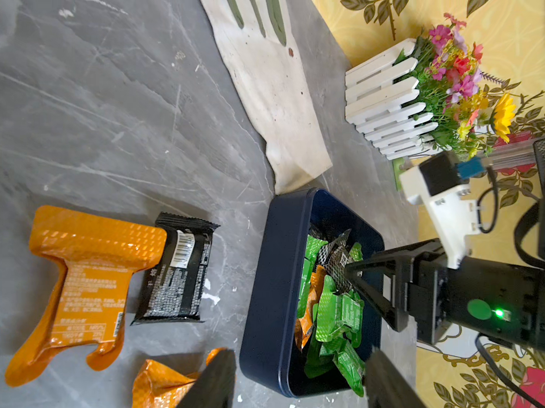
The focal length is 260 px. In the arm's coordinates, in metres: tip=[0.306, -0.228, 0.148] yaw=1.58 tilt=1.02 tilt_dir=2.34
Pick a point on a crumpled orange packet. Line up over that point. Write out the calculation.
Crumpled orange packet: pixel (162, 394)
Going straight down, the gripper lands at: (155, 319)
Error right in the picture: about 0.009 m
Error up in the picture: about -0.048 m
Picture right, in the arm's axes = (cos(yaw), sin(yaw)) = (cos(1.58), sin(1.58)) = (-0.009, 1.000)
Picture up, in the arm's axes = (-sin(yaw), cos(yaw)) = (-1.000, -0.009)
Move = error right * picture right + error up * picture up = 0.009 * (-0.009, 1.000) + (-0.048) * (-1.000, -0.009) = (0.048, 0.009) m
Target = tip + move = (0.306, -0.228) + (0.048, 0.009) = (0.354, -0.219) m
Length of the move = sqrt(0.048^2 + 0.009^2) = 0.049 m
Lined up already (within 0.02 m)? 0.049 >= 0.02, so no
